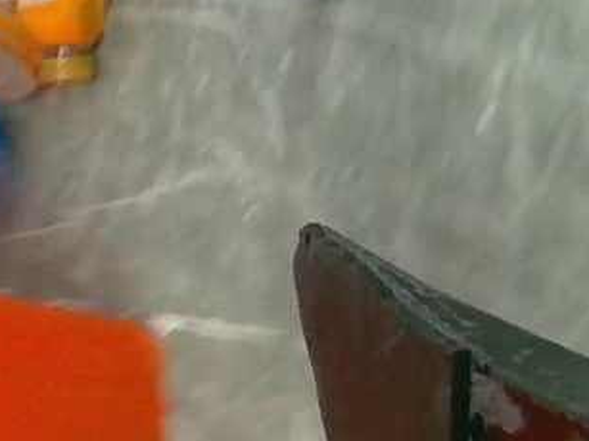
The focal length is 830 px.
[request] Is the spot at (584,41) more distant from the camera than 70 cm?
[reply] No.
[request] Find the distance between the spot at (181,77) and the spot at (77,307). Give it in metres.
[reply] 0.178
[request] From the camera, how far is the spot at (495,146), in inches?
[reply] 16.4
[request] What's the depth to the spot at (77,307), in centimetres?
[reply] 57.8
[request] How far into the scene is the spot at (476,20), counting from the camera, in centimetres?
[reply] 43.0
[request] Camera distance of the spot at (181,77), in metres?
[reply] 0.552
